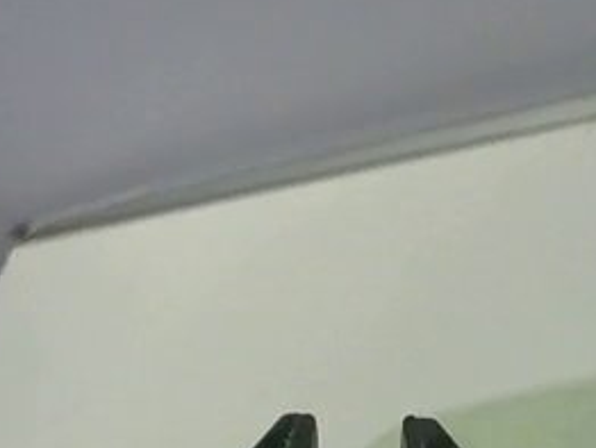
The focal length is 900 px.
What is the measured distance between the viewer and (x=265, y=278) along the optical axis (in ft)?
2.267

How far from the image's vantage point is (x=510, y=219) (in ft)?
1.921

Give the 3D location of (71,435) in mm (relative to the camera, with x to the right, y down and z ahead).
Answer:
(-177, 167, 704)

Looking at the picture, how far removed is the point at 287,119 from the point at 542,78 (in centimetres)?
20.5

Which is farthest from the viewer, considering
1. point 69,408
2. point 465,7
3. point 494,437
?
point 69,408

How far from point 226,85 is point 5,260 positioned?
41.2 centimetres

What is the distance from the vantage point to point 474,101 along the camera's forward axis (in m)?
0.659

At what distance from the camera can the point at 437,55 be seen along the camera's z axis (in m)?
0.633

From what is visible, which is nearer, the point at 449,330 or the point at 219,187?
the point at 449,330

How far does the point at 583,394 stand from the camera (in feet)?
1.551

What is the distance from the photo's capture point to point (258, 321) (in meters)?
0.662

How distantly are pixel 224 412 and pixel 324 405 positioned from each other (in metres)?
0.085

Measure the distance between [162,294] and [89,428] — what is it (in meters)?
0.125

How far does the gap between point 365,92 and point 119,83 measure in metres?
0.201

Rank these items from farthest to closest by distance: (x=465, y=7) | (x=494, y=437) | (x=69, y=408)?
1. (x=69, y=408)
2. (x=465, y=7)
3. (x=494, y=437)

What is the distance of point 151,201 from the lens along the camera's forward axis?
0.845 meters

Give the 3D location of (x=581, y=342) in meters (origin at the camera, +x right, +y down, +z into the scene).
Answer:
(0.161, 0.067, 0.498)

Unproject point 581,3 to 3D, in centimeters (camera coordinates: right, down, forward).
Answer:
(17.9, -13.8, 56.7)

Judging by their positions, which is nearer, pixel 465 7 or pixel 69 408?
pixel 465 7

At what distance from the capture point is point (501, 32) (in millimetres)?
603

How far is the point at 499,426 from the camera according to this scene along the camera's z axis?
0.482 meters

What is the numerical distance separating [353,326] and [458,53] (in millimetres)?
202

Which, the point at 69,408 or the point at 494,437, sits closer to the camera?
the point at 494,437
